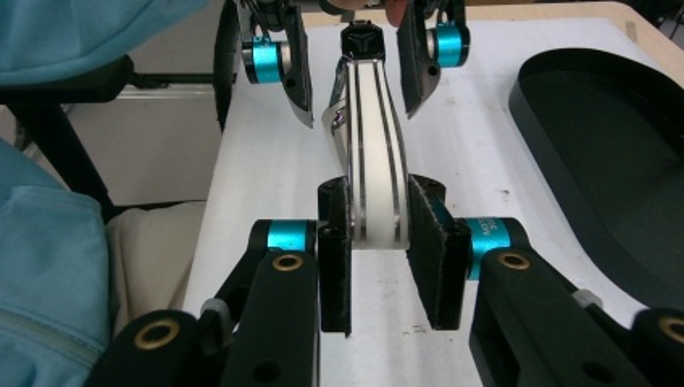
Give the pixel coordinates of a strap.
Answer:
[371, 162]

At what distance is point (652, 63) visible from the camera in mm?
435

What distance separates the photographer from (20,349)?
26.5 cm

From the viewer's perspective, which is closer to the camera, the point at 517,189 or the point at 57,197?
the point at 517,189

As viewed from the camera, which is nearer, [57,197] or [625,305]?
[625,305]

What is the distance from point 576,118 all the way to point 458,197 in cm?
17.5

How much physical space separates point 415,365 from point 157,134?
137.0 centimetres

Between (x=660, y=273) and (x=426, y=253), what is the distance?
0.282 meters

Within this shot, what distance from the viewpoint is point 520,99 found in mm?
345

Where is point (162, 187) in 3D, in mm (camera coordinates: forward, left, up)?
(1158, 595, 17)

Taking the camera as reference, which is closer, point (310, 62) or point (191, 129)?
point (310, 62)

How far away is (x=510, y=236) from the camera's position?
7.1cm

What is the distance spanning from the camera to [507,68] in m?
0.423

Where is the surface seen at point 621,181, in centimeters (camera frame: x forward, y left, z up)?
(30.8, -24.8, 1.0)

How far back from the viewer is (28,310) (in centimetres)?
27.8

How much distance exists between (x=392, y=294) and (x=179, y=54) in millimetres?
1797

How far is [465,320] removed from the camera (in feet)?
0.770

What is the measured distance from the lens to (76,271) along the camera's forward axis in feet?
1.065
